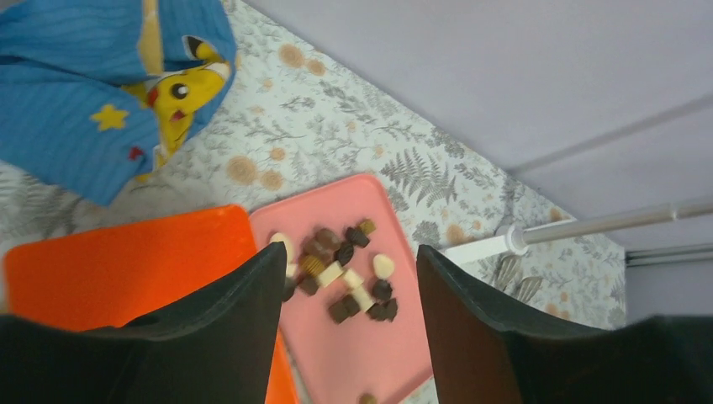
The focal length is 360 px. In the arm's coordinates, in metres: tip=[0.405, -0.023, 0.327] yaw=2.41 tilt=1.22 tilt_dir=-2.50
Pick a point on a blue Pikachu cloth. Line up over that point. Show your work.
Blue Pikachu cloth: pixel (84, 101)
Spot straight below the gripper: (226, 294)
Gap right in the picture ≈ -0.153 m
Gap up in the picture ≈ 0.157 m
Picture right, in the arm's axes = (cos(yaw), sin(yaw)) = (cos(2.41), sin(2.41)) = (-0.744, 0.668)
Picture up, in the arm's axes = (-sin(yaw), cos(yaw)) = (-0.668, -0.744)
Move = gap right · picture right + gap up · picture up = -0.153 · (-0.744, 0.668) + 0.157 · (-0.668, -0.744) = (0.009, -0.219) m
Target = tip + move = (0.405, -0.023) + (0.009, -0.219) = (0.414, -0.242) m
Distance to move = √(0.009² + (-0.219)²) = 0.219 m
Already lined up (within 0.02 m)? 0.219 ≥ 0.02, so no
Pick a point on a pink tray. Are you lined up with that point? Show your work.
Pink tray: pixel (371, 353)
Spot straight below the gripper: (226, 294)
Gap right in the picture ≈ 0.194 m
Gap up in the picture ≈ -0.072 m
Picture right, in the arm's axes = (cos(yaw), sin(yaw)) = (cos(2.41), sin(2.41)) = (-0.744, 0.668)
Picture up, in the arm's axes = (-sin(yaw), cos(yaw)) = (-0.668, -0.744)
Move = gap right · picture right + gap up · picture up = 0.194 · (-0.744, 0.668) + (-0.072) · (-0.668, -0.744) = (-0.096, 0.183) m
Target = tip + move = (0.405, -0.023) + (-0.096, 0.183) = (0.309, 0.160) m
Distance to move = √((-0.096)² + 0.183²) = 0.207 m
Lined up (within 0.02 m)? 0.207 ≥ 0.02, so no
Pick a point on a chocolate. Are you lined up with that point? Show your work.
Chocolate: pixel (349, 273)
Spot straight below the gripper: (226, 294)
Gap right in the picture ≈ 0.147 m
Gap up in the picture ≈ 0.029 m
Picture right, in the arm's axes = (cos(yaw), sin(yaw)) = (cos(2.41), sin(2.41)) = (-0.744, 0.668)
Picture up, in the arm's axes = (-sin(yaw), cos(yaw)) = (-0.668, -0.744)
Move = gap right · picture right + gap up · picture up = 0.147 · (-0.744, 0.668) + 0.029 · (-0.668, -0.744) = (-0.129, 0.077) m
Target = tip + move = (0.405, -0.023) + (-0.129, 0.077) = (0.276, 0.054) m
Distance to move = √((-0.129)² + 0.077²) = 0.150 m
Lined up (within 0.02 m)? 0.150 ≥ 0.02, so no
